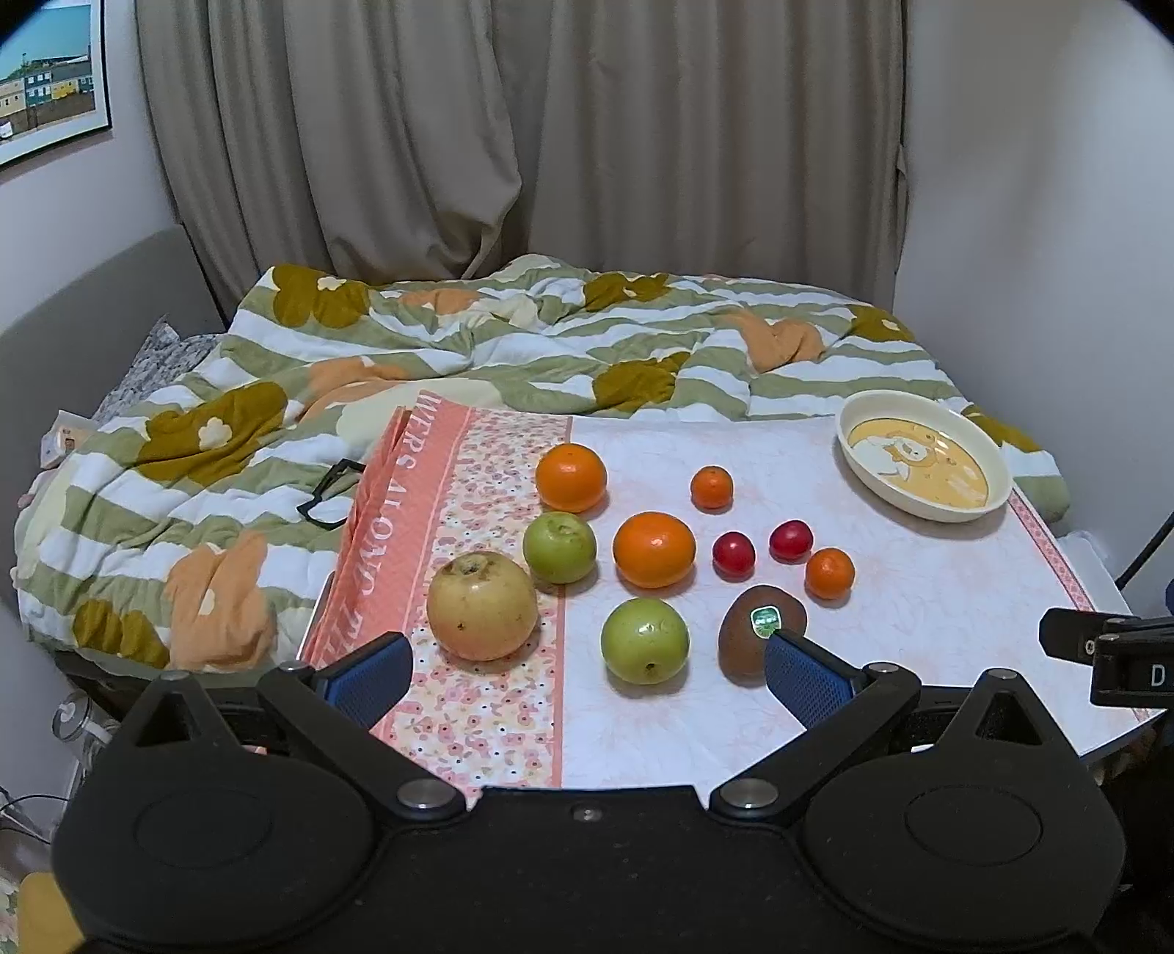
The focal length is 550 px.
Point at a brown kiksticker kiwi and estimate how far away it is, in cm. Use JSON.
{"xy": [764, 607], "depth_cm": 32.7}
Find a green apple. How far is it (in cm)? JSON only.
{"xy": [646, 634], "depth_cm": 31.6}
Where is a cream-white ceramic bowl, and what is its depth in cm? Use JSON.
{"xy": [866, 405], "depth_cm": 53.2}
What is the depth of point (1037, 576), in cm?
37.3
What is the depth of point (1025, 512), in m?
0.427
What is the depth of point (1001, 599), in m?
0.363
